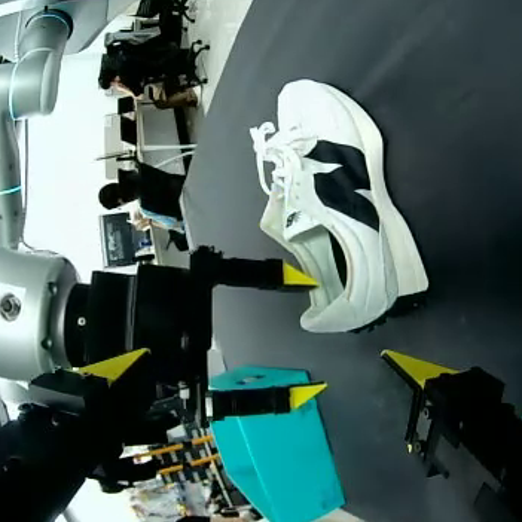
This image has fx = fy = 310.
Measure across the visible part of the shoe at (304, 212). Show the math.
True span ≈ 13.3 cm
Opposite edges: (260, 227), (386, 185)
Span in pixels = √((386 - 260)² + (227 - 185)²) = 133 px
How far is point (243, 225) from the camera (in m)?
0.663
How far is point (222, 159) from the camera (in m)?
0.728
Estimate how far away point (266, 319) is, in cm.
62.1
